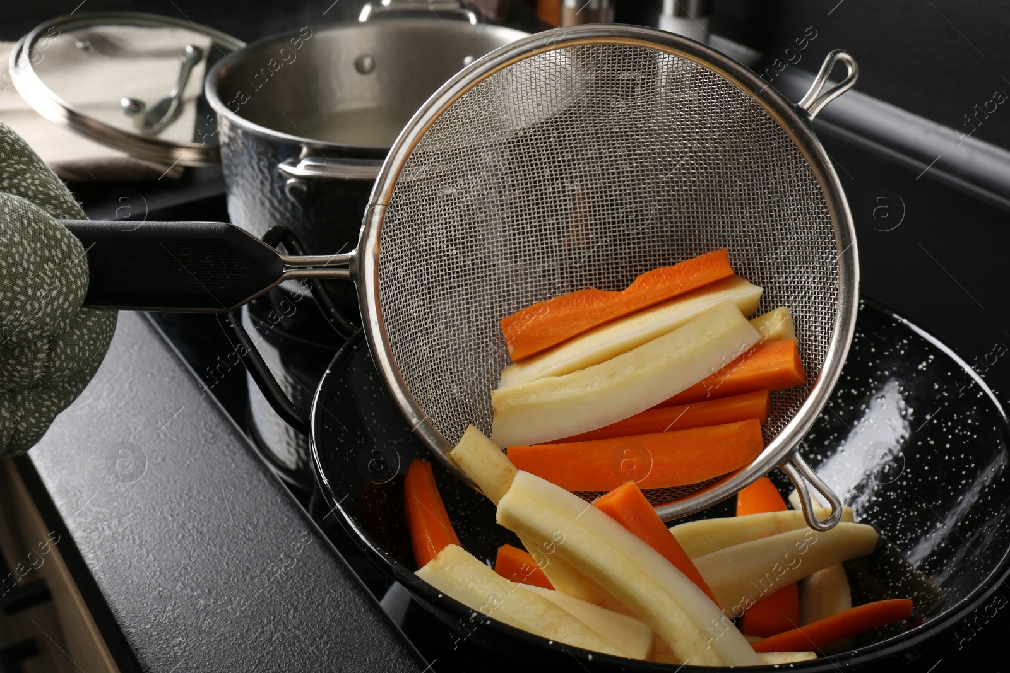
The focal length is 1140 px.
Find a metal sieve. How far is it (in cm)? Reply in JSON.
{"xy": [602, 219], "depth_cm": 54.0}
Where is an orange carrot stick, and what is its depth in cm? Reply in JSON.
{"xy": [644, 457], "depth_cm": 50.0}
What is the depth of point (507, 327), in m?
0.532
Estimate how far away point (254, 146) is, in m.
0.563
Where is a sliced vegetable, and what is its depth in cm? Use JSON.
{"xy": [620, 380], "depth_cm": 49.1}
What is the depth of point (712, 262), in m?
0.524
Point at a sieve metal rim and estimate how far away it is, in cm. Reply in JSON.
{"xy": [707, 60], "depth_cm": 48.4}
